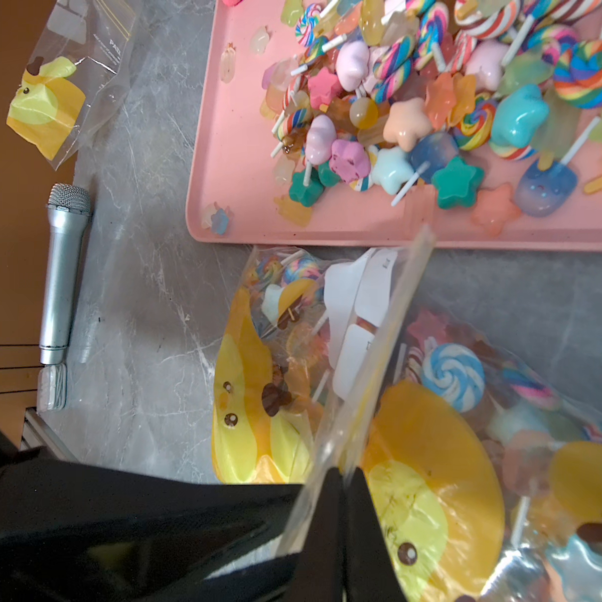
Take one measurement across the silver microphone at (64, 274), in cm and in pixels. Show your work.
Physical size ~ 23.2 cm
Edge pixels: (60, 362), (70, 185)
Apparent size = sqrt((70 - 60)**2 + (362 - 185)**2) = 177 px
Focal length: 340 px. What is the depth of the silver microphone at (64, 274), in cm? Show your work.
Distance from the camera = focal length * physical size / apparent size = 340 * 23.2 / 177 = 44.6 cm
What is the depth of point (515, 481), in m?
0.119
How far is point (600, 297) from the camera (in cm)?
13.8
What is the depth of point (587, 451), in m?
0.111
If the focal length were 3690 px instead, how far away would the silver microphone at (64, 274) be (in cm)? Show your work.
Distance from the camera = focal length * physical size / apparent size = 3690 * 23.2 / 177 = 483.7 cm
